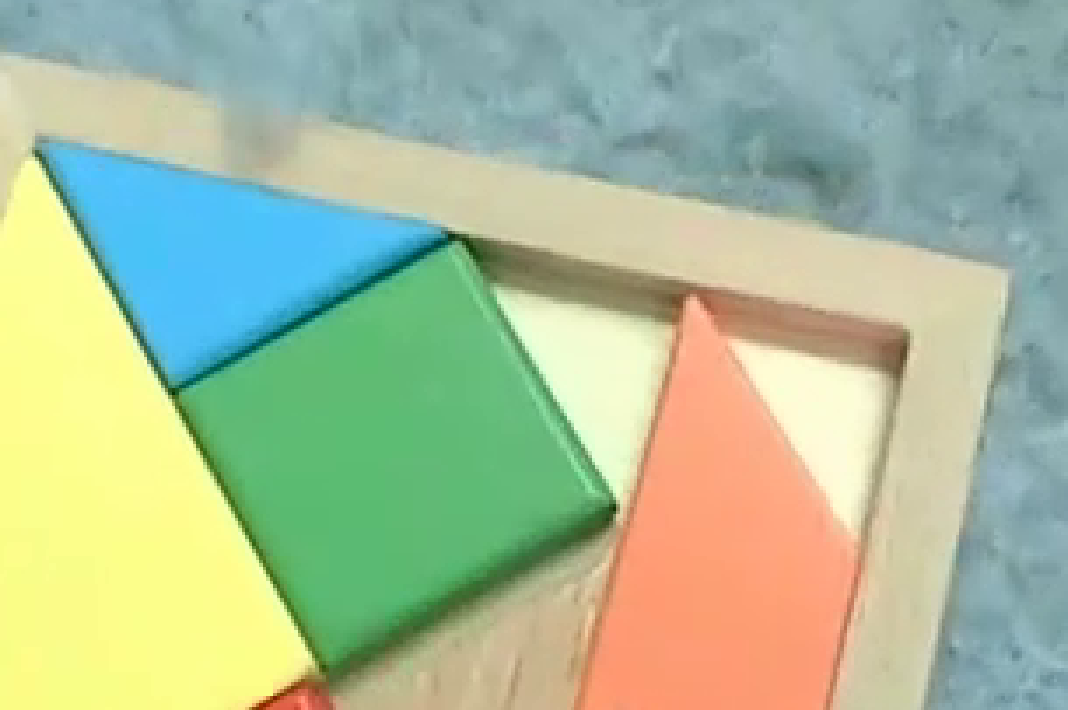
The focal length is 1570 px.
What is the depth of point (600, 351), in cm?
17.9
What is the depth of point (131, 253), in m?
0.17
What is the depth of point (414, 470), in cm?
16.8
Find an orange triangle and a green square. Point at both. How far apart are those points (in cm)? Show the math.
Orange triangle: at (716, 645), depth ≈ 16.5 cm
Green square: at (397, 463), depth ≈ 16.8 cm
Gap in the image plane ≈ 3.9 cm
Depth gap = 16.8 − 16.5 = 0.3 cm
Distance = √(gap in the image plane² + depth gap²) = √(3.9² + 0.3²) = 3.9 cm
